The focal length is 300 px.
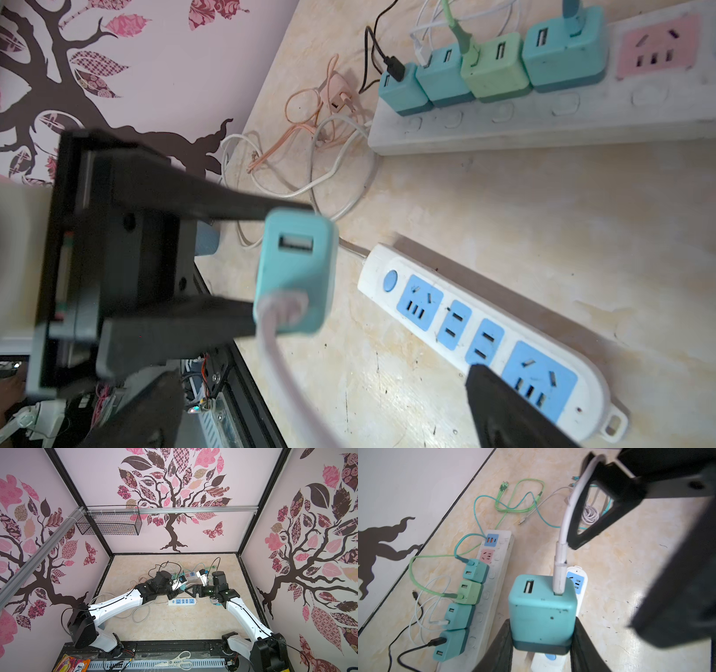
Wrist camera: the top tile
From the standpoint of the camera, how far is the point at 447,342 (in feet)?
0.80

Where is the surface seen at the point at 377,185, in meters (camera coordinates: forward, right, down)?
(0.369, 0.021, -0.045)

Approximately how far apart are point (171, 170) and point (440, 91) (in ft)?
0.79

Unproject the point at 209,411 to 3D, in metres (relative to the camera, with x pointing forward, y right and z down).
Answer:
(0.453, -0.238, 0.279)

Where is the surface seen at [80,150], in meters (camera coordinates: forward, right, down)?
(0.109, -0.115, -0.028)

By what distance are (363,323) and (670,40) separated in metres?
0.31

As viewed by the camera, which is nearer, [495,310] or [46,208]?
[46,208]

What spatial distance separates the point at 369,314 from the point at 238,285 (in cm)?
28.6

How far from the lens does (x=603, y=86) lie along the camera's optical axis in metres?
0.22

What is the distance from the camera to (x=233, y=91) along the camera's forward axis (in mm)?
697

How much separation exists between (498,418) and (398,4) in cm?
49.4

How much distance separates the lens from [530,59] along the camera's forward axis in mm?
217

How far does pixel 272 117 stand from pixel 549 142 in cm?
49.5

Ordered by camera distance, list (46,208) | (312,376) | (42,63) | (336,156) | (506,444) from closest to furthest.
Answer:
(506,444)
(46,208)
(312,376)
(336,156)
(42,63)

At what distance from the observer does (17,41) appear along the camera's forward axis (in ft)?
1.43

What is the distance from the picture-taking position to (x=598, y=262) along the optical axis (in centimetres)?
22.6

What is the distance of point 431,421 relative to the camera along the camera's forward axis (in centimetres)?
26.3

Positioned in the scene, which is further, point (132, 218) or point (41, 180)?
point (41, 180)

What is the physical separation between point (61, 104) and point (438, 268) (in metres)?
0.72

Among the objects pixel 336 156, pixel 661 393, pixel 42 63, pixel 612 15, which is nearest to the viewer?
pixel 661 393

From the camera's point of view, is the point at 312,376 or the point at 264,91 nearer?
the point at 312,376

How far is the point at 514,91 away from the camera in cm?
24.9

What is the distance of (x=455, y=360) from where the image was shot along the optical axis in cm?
23.7
